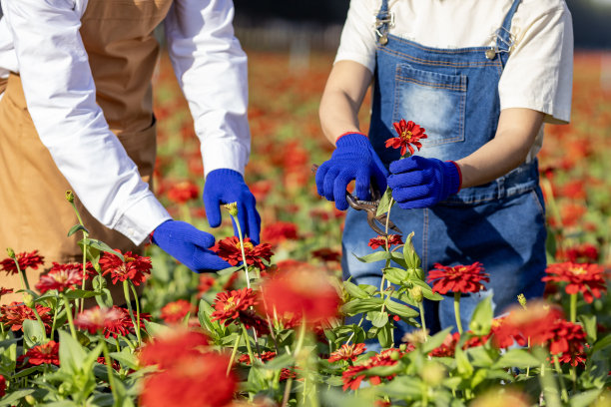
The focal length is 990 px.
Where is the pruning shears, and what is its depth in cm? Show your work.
Location: (370, 209)
Opposite edges: (313, 164), (401, 232)
Span in pixels = sqrt((401 - 313)**2 + (232 - 164)**2) = 111 px
Actual span ~ 21.0 cm
Distance = focal length * actual span / span in pixels = 990 * 21.0 / 111 = 187.3 cm
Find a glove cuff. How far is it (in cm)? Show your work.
Location: (224, 174)
Opposite edges: (208, 174), (243, 176)
Span in pixels = sqrt((243 - 208)**2 + (176 - 174)**2) = 35 px
Actual span ~ 7.5 cm
Distance = focal length * actual span / span in pixels = 990 * 7.5 / 35 = 212.1 cm
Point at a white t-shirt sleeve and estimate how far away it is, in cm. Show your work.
Location: (541, 67)
Opposite edges: (533, 109), (553, 10)
Span in pixels = sqrt((553 - 533)**2 + (109 - 10)**2) = 101 px
Actual span ~ 19.9 cm
Distance = focal length * actual span / span in pixels = 990 * 19.9 / 101 = 195.1 cm
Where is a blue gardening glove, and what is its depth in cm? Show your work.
Location: (188, 245)
Opposite edges: (157, 226), (226, 267)
Span in pixels = sqrt((226 - 157)**2 + (267 - 226)**2) = 80 px
Actual span ~ 15.3 cm
Distance = focal length * actual span / span in pixels = 990 * 15.3 / 80 = 189.3 cm
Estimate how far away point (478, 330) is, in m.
1.469
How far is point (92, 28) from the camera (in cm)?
202.6
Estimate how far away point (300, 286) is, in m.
1.388
